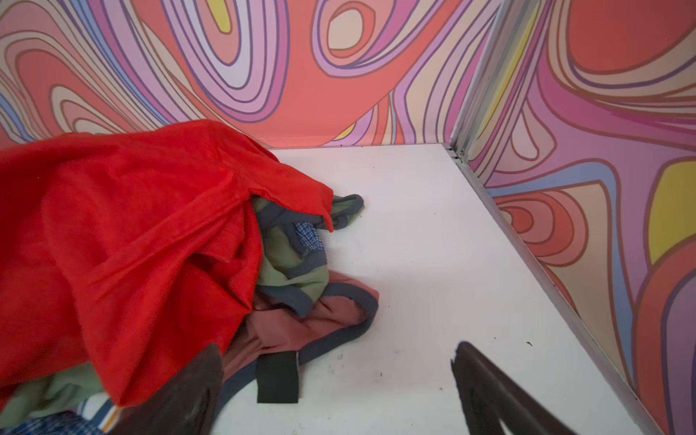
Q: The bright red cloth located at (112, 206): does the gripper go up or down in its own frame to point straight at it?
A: Move up.
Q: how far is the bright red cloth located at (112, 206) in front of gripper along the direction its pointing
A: About 3.4 in.
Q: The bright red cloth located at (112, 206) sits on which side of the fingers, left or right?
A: Should be left.
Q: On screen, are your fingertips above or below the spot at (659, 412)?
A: In the photo, the fingertips are above the spot at (659, 412).
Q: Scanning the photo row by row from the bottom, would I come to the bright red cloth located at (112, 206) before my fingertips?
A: No.
